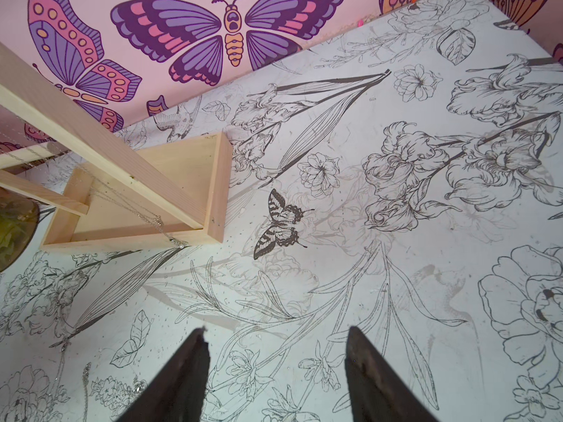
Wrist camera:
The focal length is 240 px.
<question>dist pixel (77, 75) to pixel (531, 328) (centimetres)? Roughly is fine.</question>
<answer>70</answer>
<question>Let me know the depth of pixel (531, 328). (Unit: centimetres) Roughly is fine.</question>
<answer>20</answer>
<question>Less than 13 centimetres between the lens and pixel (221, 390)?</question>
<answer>no</answer>
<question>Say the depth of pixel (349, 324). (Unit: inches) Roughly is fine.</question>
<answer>9</answer>
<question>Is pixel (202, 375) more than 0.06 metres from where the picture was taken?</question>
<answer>yes</answer>
